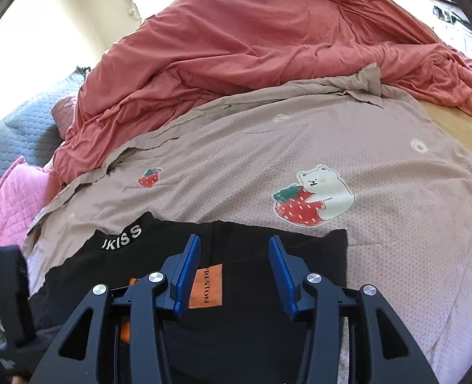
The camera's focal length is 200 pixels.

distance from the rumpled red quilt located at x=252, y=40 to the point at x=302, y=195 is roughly eighteen inches
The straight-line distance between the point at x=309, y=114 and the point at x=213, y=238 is twelve inches.
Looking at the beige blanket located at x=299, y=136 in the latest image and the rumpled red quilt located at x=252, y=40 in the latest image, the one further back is the rumpled red quilt.
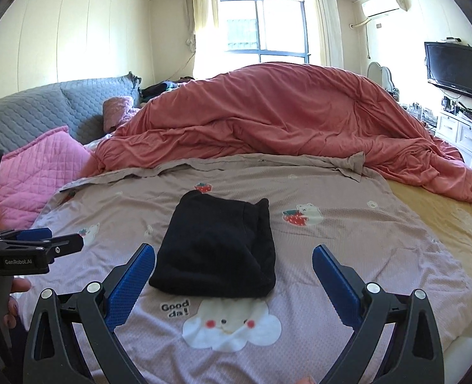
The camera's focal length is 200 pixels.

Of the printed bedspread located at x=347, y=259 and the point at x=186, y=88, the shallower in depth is the printed bedspread located at x=347, y=259.
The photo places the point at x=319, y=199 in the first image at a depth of eight inches.
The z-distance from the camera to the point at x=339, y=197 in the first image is eight inches.
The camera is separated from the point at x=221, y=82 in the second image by twenty-seven inches.
